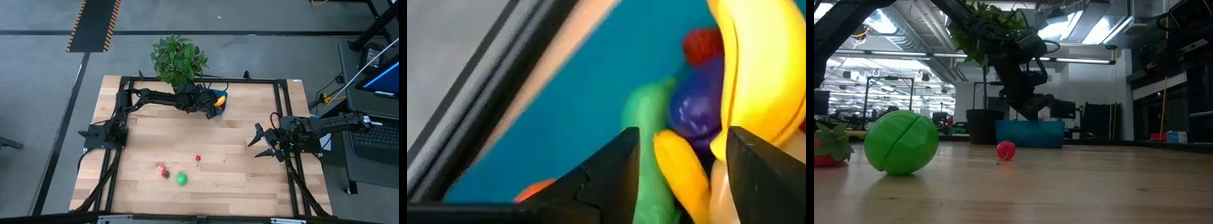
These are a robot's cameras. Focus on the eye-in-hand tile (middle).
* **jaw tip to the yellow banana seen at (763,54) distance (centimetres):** 4.5
